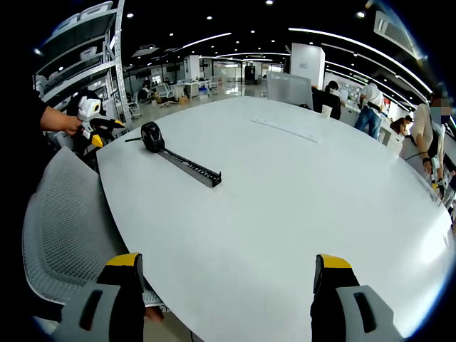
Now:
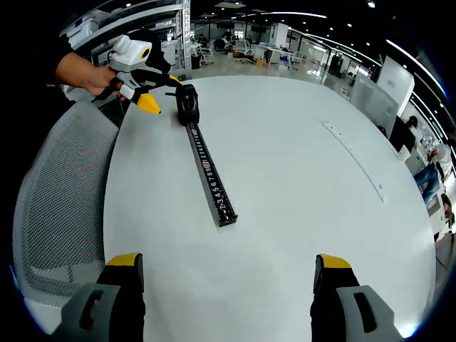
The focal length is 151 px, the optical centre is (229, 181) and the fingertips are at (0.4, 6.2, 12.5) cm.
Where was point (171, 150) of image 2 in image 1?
[151, 170]
